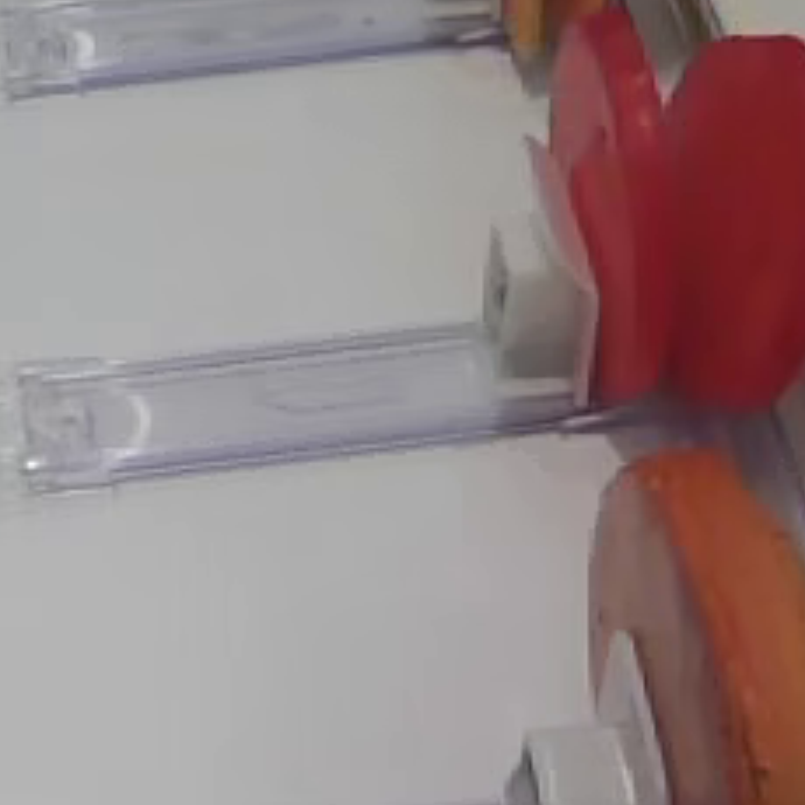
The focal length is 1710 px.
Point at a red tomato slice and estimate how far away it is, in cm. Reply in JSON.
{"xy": [750, 127], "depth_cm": 34.2}
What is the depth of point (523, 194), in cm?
43.6
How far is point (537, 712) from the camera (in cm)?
35.3
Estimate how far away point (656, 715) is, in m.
0.28
